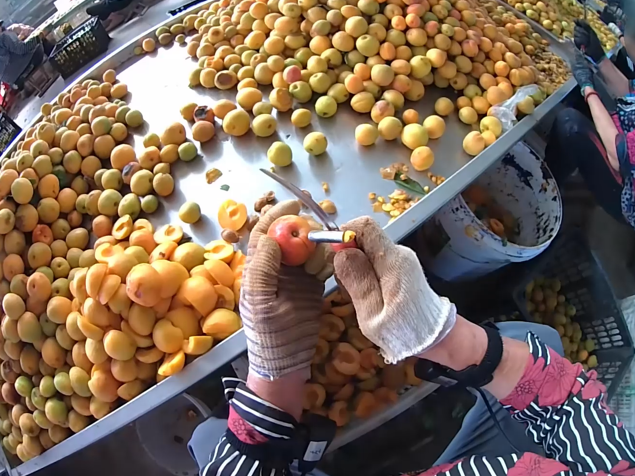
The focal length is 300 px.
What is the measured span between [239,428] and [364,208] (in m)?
0.36

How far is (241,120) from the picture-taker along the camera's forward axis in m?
0.52

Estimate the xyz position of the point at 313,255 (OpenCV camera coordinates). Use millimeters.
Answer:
(-3, 16, 269)

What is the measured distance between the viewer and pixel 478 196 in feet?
2.48

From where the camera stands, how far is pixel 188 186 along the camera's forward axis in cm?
52.3

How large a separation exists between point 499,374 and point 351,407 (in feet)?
1.18

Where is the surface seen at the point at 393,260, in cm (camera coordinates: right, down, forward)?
(6.0, 1.7, 22.6)

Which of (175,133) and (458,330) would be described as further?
(175,133)

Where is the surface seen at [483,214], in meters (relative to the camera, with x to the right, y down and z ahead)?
(0.441, -0.066, 0.696)

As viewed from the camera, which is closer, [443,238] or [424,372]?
[424,372]

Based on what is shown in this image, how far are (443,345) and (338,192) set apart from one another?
1.062ft

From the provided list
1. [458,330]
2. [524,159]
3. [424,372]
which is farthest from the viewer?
[524,159]

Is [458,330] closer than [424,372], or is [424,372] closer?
[458,330]

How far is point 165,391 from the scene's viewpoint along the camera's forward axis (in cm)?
32.4

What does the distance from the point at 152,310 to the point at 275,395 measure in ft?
0.71

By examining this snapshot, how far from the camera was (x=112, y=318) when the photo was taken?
1.095 feet

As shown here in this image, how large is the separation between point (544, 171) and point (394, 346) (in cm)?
66.8

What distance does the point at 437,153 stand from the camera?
52.8 centimetres

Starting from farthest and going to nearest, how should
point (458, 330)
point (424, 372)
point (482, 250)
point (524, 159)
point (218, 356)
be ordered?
point (524, 159) > point (482, 250) > point (218, 356) > point (424, 372) > point (458, 330)

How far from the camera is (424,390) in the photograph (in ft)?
1.55

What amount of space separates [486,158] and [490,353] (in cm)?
34.7

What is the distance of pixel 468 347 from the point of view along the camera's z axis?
0.23 m

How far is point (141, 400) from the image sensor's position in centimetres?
31.7
